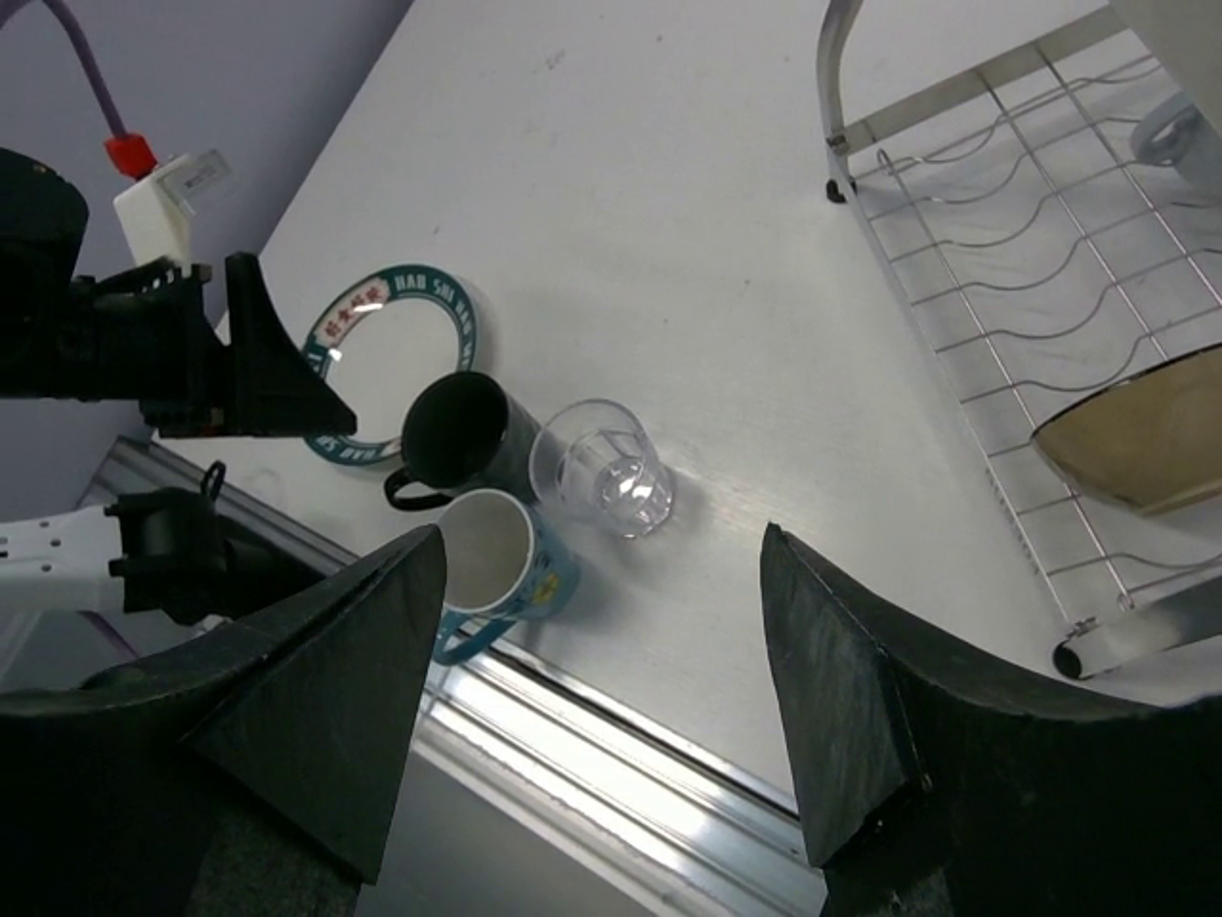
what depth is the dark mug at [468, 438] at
60.2 centimetres
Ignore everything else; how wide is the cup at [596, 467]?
10.4 centimetres
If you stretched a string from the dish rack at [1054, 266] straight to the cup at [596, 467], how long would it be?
34.6 centimetres
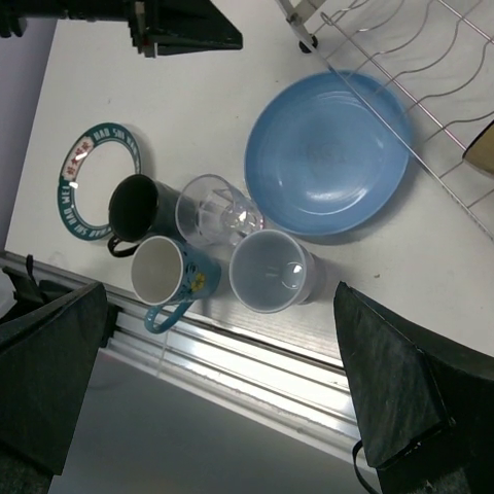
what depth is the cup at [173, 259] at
49.7 centimetres
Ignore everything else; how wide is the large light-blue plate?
19.6 centimetres
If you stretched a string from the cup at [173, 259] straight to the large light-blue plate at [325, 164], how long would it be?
21.9 centimetres
